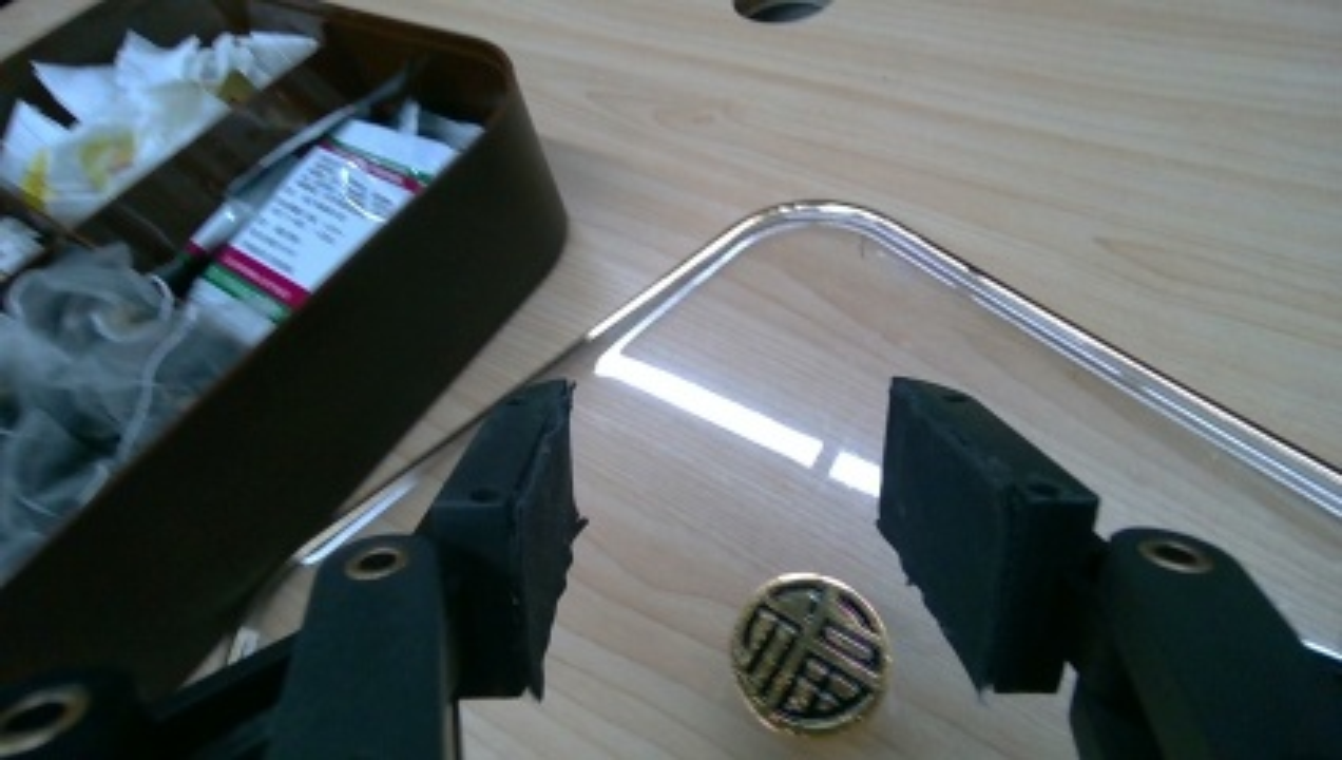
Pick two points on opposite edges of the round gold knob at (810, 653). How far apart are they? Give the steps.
Real span ≈ 3.1 cm
Edges: (732, 653), (887, 653)
Span in the image = 887 - 732 = 155 px
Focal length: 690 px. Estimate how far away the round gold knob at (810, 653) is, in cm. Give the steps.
Distance = focal length * real span / span in the image = 690 * 3.1 / 155 = 13.8 cm
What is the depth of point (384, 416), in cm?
21.4
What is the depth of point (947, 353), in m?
0.209
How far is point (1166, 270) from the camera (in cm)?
21.2
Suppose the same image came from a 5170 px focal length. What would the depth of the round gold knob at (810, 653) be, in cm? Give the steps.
Distance = focal length * real span / span in the image = 5170 * 3.1 / 155 = 103.4 cm
